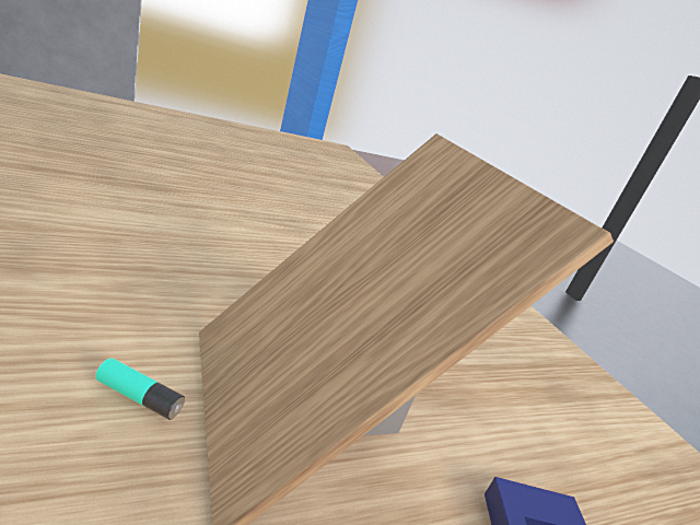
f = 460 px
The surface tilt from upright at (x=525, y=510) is 90°.
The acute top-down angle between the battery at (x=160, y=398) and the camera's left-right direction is 20°.
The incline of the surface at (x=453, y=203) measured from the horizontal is 53°.
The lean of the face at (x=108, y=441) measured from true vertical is 90°.
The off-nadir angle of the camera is 65°.
